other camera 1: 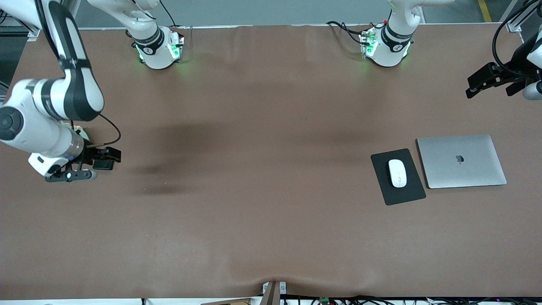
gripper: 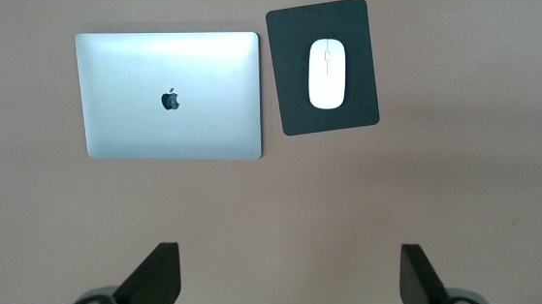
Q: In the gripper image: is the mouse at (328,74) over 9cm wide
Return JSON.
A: {"value": false}
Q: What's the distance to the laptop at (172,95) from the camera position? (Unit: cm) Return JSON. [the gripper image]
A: {"value_cm": 62.8}
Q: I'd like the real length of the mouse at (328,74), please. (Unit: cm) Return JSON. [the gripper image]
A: {"value_cm": 11.2}
